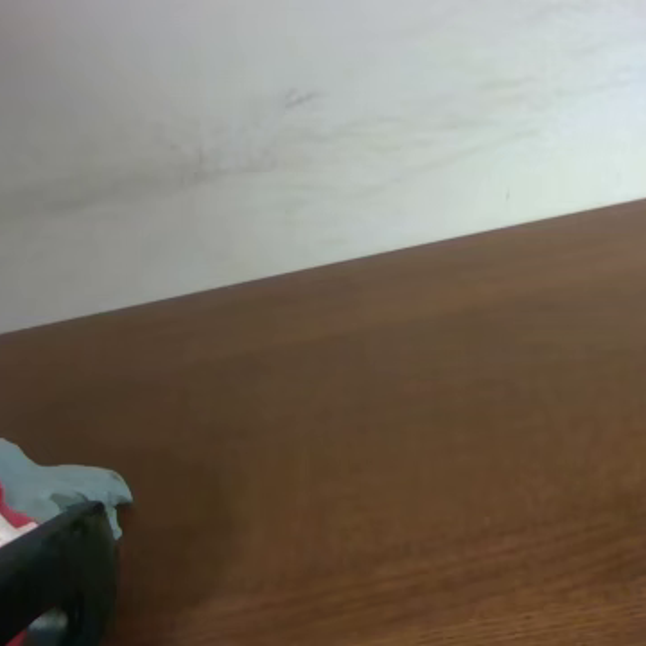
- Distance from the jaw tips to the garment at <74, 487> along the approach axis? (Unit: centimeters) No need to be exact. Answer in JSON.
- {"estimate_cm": 18}
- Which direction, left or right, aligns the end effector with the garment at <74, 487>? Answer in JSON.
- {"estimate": "left"}
